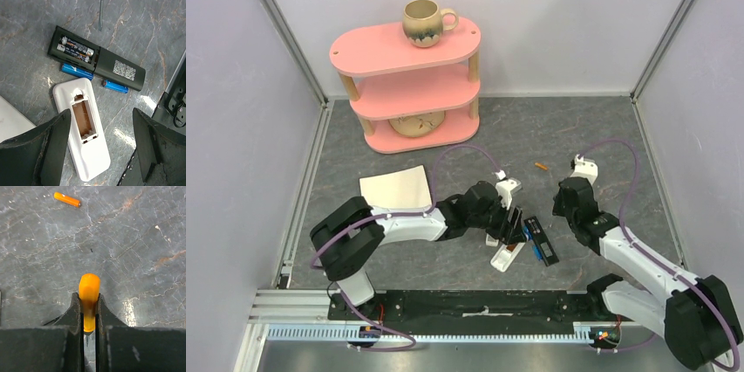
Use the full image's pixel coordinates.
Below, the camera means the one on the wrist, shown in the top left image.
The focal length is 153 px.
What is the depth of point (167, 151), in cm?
6.9
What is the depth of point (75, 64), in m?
0.19
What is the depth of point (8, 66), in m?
0.16
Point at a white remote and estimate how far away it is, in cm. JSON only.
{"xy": [82, 131], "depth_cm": 19.1}
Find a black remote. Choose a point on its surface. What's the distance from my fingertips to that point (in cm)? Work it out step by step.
Where the fingertips would meet: at (101, 113), depth ≈ 14.9 cm
Black remote: at (97, 62), depth ≈ 20.3 cm
Forward = object depth - fingertip depth = 20.3 - 14.9 = 5.4 cm
Right of the fingertips ≈ -0.6 cm
Down from the fingertips ≈ -6.1 cm
Straight-line distance = √(forward² + right² + down²) = √(5.4² + (-0.6)² + (-6.1)²) = 8.2 cm
